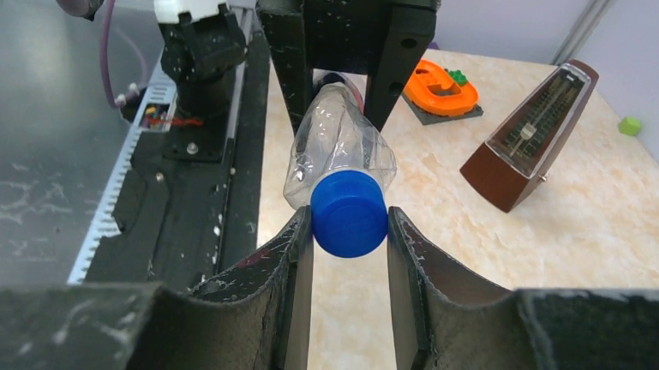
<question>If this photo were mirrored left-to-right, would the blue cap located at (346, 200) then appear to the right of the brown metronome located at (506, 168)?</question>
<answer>Yes.</answer>
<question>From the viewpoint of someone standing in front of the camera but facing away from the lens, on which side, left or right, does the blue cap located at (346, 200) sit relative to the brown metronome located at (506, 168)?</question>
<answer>Left.</answer>
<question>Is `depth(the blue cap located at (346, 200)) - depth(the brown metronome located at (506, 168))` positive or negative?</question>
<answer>Negative.</answer>
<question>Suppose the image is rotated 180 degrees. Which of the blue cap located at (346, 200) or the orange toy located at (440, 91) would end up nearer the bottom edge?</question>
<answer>The orange toy.</answer>
